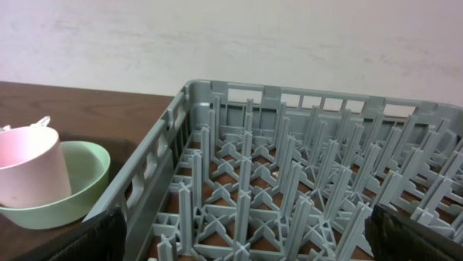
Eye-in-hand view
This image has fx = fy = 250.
Prompt: What's the approach-axis offset to the pink cup from the fingertips? Use a full sentence.
Response: The pink cup lies ahead of the gripper tips, along the gripper axis, by 0.126 metres.

Prompt: Should the end effector go left or right so it's aligned with the pink cup? Use a full sentence.
Response: To line up with the pink cup, the gripper must shift left.

